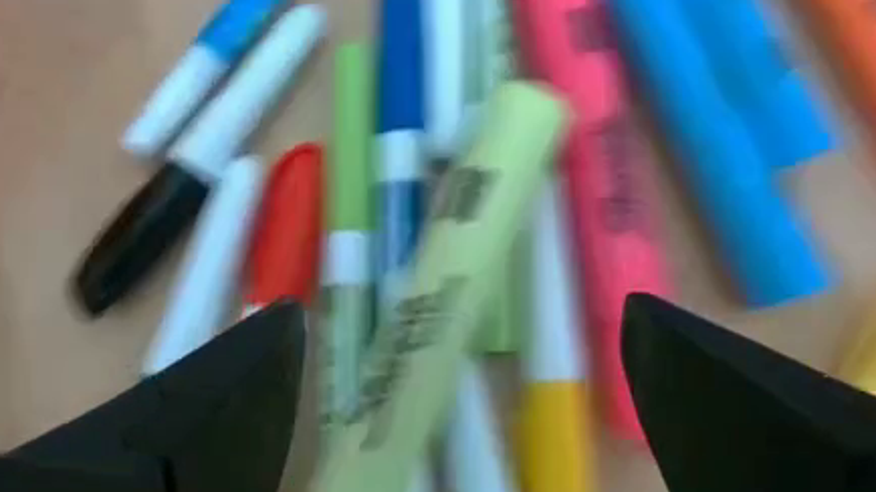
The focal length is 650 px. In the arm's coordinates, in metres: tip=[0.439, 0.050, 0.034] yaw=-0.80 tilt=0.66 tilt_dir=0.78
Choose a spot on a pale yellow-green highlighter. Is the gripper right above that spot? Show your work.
Pale yellow-green highlighter: pixel (422, 337)
Spot straight below the gripper: (450, 330)
Error right in the picture ≈ -0.005 m
Error up in the picture ≈ -0.002 m
Picture right, in the arm's axes = (cos(yaw), sin(yaw)) = (cos(-0.80), sin(-0.80)) = (0.697, -0.717)
Picture up, in the arm's axes = (-sin(yaw), cos(yaw)) = (0.717, 0.697)
Move = error right × picture right + error up × picture up = -0.005 × (0.697, -0.717) + (-0.002) × (0.717, 0.697) = (-0.005, 0.002) m
New position = tip + move = (0.439, 0.050) + (-0.005, 0.002) = (0.434, 0.052) m
Distance to move = √((-0.005)² + 0.002²) = 0.005 m
Lined up (within 0.02 m)? 0.005 < 0.02, so yes
